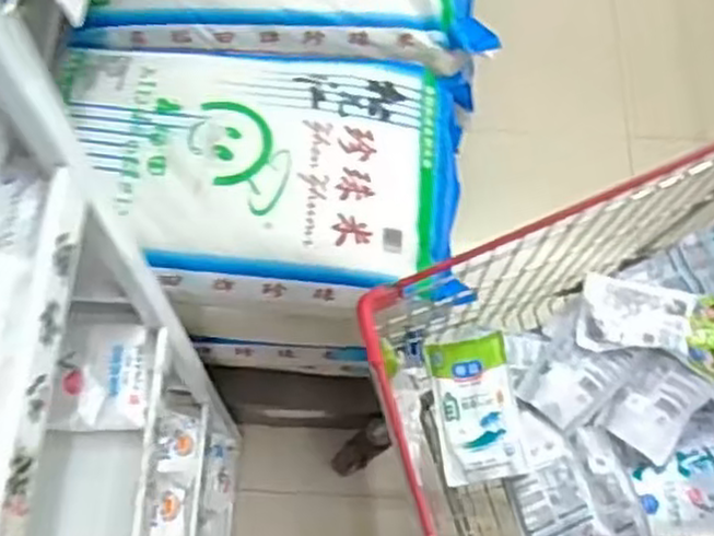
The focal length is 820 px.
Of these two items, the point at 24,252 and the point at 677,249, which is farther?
the point at 677,249

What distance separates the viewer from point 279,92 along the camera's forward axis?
111.0cm

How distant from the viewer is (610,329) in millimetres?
1071

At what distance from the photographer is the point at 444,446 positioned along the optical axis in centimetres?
107.5

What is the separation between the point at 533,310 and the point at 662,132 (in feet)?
2.680

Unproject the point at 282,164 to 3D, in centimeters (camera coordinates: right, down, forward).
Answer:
(-9.5, -13.2, 104.4)

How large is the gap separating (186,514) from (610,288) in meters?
0.640

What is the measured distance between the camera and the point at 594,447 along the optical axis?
40.59 inches

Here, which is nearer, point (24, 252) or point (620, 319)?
point (24, 252)

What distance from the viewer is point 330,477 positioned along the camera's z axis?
1.444 m

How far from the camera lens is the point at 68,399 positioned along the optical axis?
81.4cm

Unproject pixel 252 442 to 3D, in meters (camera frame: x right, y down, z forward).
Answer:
(-0.186, 0.309, 1.439)

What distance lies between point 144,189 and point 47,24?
305 mm

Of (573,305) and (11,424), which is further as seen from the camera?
(573,305)

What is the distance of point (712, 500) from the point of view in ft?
3.210

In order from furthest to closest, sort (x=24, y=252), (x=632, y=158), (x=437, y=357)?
(x=632, y=158)
(x=437, y=357)
(x=24, y=252)

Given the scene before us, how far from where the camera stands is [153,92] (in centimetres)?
109.3

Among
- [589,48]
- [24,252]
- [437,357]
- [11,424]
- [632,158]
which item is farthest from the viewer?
[589,48]

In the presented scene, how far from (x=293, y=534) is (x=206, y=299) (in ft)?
1.958

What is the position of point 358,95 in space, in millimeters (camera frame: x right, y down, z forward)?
(1, -236, 1120)

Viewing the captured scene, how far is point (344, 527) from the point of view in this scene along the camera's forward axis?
4.677 feet

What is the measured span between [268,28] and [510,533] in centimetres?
76.1

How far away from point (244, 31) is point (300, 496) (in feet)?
2.602
